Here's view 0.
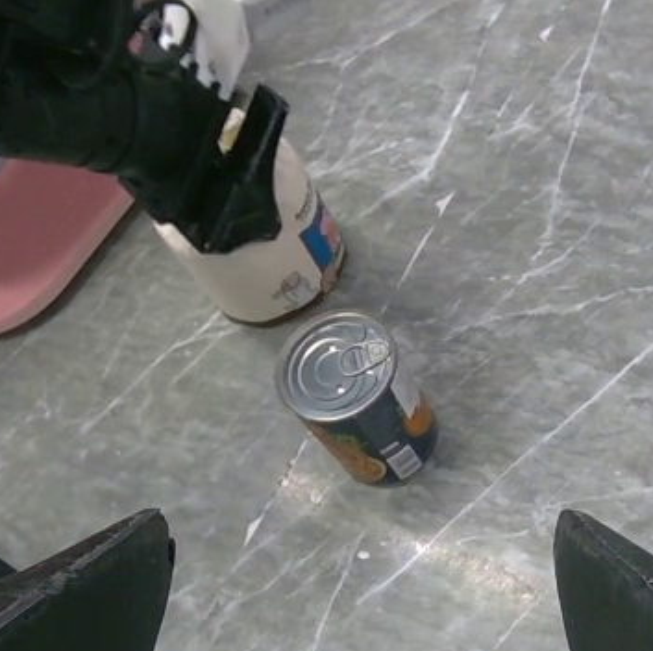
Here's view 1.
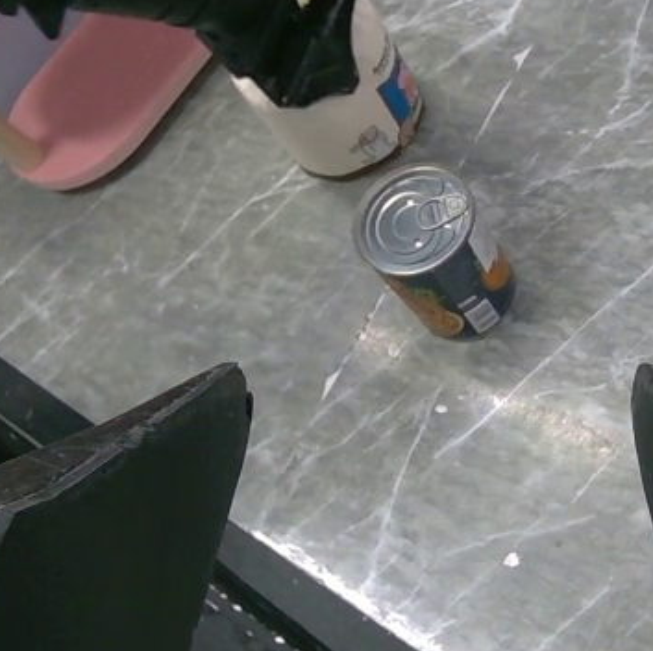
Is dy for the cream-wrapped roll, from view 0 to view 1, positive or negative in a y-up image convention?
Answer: Positive
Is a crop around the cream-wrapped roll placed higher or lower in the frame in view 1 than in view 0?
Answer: Higher
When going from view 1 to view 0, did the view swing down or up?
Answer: Up
